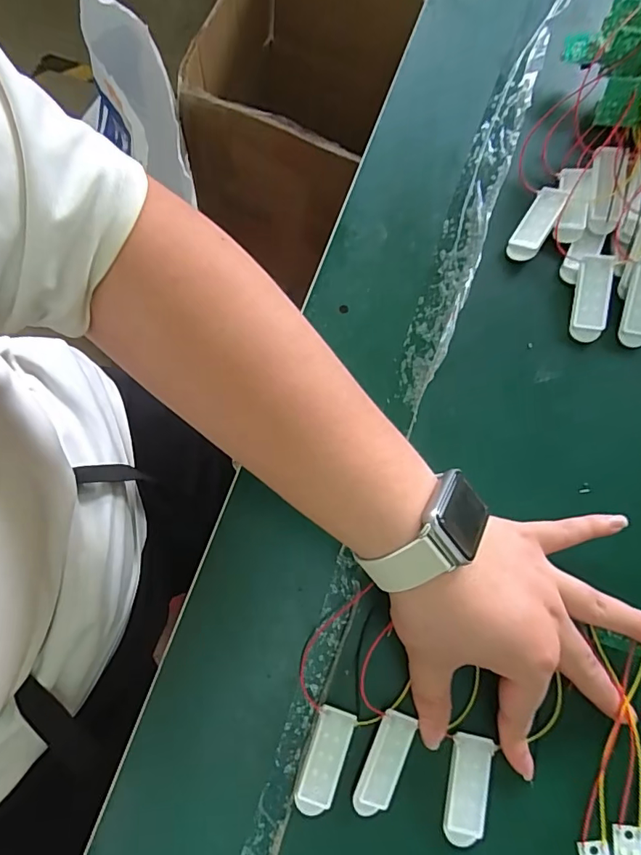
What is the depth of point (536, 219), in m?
0.346
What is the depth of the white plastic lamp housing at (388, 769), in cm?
28.2
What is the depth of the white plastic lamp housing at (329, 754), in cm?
28.5
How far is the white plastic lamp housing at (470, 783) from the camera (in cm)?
28.3
